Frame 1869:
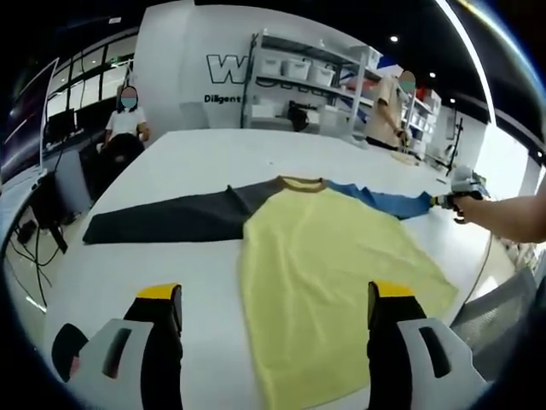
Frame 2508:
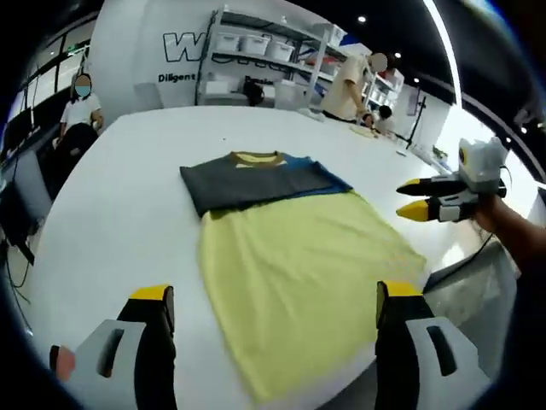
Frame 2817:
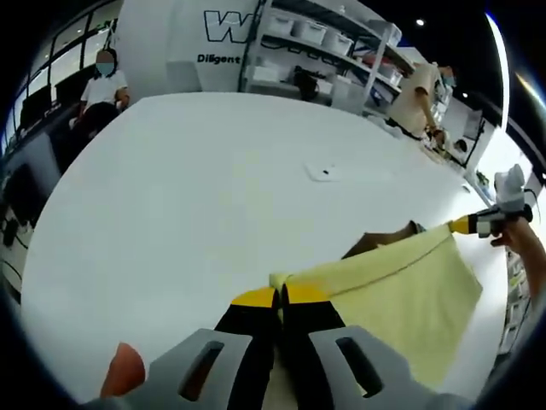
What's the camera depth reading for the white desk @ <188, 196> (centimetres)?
It's 18.0 centimeters away.
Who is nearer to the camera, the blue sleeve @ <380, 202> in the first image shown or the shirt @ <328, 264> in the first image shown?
The shirt is closer to the camera.
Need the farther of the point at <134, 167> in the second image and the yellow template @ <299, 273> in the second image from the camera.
My answer is the point at <134, 167> in the second image.
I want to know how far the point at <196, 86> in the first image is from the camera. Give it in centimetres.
Its depth is about 192.1 centimeters.
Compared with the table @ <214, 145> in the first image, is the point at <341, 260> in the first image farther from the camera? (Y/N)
N
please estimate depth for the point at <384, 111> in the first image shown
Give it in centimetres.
Its depth is about 118.3 centimeters.
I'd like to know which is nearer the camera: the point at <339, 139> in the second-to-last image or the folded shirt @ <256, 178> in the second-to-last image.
The folded shirt @ <256, 178> in the second-to-last image is nearer.
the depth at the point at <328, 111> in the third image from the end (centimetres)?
It's roughly 215.5 centimeters from the lens.
